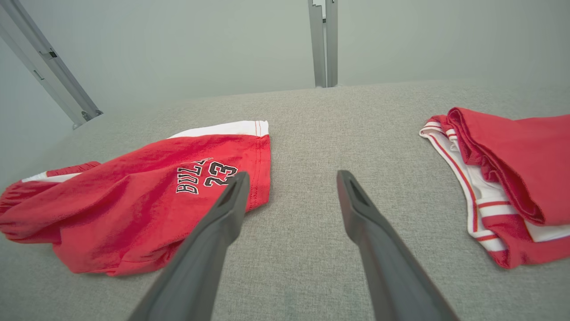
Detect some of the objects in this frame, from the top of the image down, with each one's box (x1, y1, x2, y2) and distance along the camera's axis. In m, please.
- red jersey: [420, 108, 570, 268], 0.193 m
- folded red clothing: [419, 115, 570, 268], 0.160 m
- folded red clothing: [0, 121, 270, 276], 0.213 m

